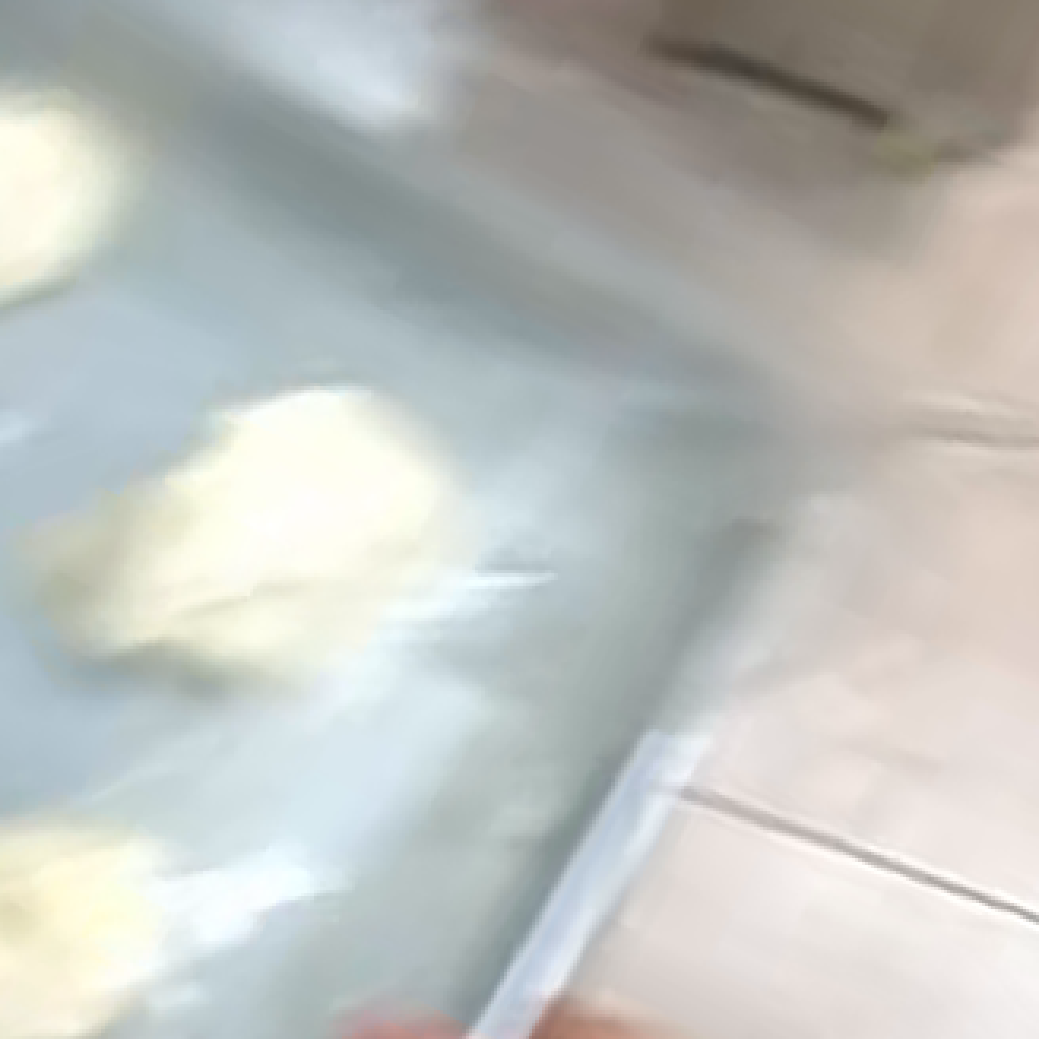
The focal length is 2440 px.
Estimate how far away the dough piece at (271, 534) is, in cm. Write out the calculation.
Opposite edges: (78, 653), (423, 426)
Actual size ≈ 9.3 cm
Size in pixels = √((423 - 78)² + (653 - 426)²) = 413 px
Depth = focal length × actual size / size in pixels = 2440 × 9.3 / 413 = 54.9 cm
